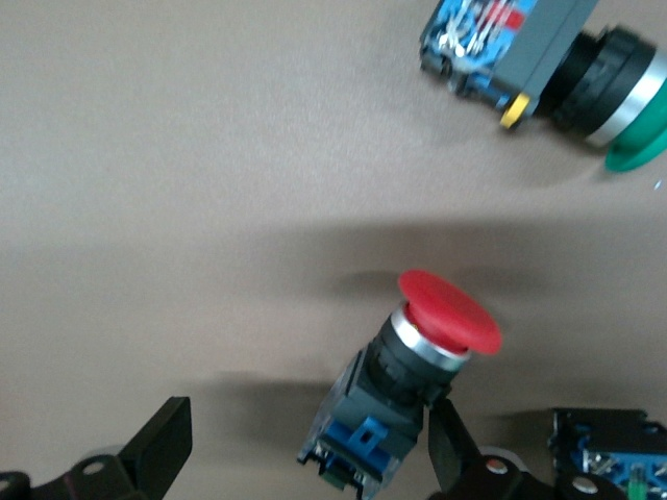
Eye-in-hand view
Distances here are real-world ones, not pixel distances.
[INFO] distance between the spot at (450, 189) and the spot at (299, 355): 9.2 centimeters
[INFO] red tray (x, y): not visible
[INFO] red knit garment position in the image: not found
